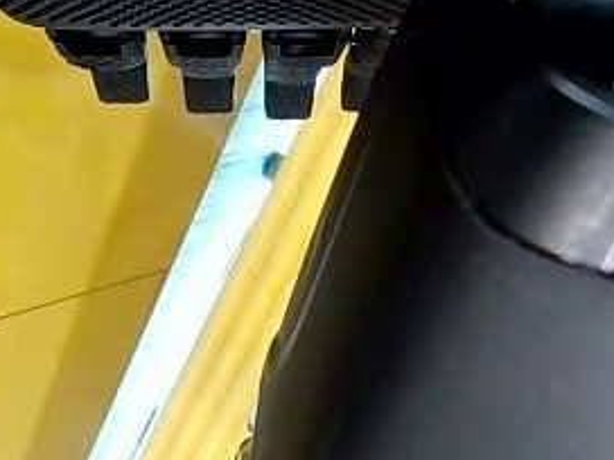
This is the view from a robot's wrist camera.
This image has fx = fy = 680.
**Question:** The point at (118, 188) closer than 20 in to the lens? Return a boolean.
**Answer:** false

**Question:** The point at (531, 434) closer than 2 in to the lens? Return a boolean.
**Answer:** false

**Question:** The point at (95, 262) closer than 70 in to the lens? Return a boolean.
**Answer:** true

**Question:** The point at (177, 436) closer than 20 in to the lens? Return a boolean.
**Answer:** true

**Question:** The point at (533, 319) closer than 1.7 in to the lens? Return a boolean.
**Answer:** false

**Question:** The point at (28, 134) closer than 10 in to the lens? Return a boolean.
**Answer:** false

